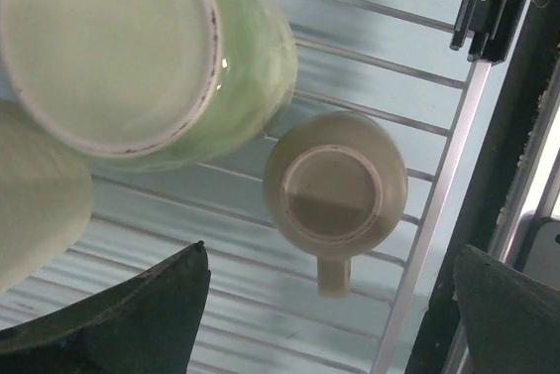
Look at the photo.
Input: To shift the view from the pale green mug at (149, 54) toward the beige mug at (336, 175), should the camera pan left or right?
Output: right
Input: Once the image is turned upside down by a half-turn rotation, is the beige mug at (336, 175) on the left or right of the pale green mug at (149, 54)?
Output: left
